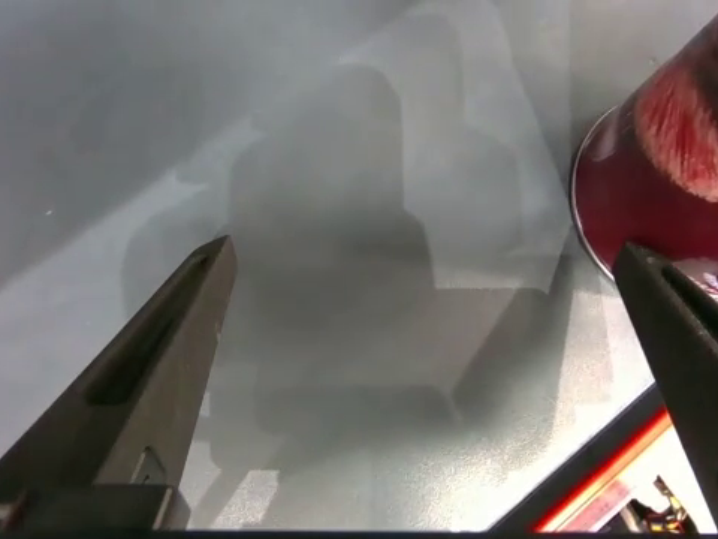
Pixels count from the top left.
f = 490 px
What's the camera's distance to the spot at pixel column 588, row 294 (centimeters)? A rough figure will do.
14

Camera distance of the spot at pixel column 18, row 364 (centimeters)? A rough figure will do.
14

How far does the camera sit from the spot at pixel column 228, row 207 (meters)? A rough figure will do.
0.15

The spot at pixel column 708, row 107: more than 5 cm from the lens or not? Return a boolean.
true

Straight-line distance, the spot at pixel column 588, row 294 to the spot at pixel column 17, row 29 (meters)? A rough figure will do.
0.19

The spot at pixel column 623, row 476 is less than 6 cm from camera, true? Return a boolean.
false

